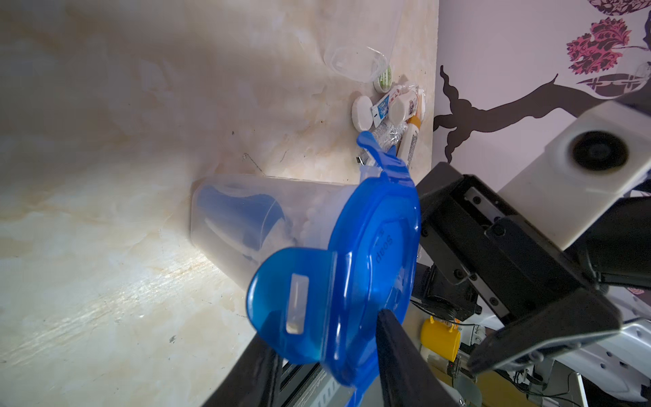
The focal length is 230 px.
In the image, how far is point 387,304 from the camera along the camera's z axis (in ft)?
0.352

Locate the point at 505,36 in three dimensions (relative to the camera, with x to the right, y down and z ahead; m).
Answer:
(0.406, -0.342, 0.521)

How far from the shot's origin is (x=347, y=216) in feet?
0.246

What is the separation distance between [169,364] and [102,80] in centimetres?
18.8

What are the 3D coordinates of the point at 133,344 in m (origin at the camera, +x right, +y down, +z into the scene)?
(-0.134, 0.096, 0.156)

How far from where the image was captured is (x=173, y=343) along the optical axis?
176mm

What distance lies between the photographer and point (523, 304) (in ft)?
0.507

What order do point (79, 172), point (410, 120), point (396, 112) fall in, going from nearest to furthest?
point (79, 172), point (396, 112), point (410, 120)

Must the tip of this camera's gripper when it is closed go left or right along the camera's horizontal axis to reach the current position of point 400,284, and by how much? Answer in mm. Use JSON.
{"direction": "right", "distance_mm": 38}

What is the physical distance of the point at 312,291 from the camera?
0.070 m

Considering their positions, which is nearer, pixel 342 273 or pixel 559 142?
pixel 342 273

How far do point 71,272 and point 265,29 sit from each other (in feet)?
0.688

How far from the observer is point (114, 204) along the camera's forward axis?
138mm

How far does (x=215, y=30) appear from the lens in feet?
0.550

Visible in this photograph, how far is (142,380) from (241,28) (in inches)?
10.13

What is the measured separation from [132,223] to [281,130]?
136 millimetres

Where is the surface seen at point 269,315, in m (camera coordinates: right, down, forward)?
(-0.018, 0.035, 0.070)

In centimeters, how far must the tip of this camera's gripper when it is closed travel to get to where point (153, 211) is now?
13.8

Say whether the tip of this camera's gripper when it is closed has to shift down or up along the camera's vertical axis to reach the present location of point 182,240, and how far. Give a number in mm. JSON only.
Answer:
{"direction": "up", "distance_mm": 18}

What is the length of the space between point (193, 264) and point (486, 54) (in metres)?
0.718

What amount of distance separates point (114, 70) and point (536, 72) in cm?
72.0

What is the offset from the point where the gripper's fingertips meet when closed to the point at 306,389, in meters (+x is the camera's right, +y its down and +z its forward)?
(-0.030, 0.195, 0.212)

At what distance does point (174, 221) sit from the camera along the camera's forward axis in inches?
6.49

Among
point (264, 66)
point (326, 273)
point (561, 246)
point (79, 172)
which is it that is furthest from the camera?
point (264, 66)

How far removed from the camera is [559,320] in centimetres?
11.7

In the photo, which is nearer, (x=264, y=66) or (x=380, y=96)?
(x=264, y=66)

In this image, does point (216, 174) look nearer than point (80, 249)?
No
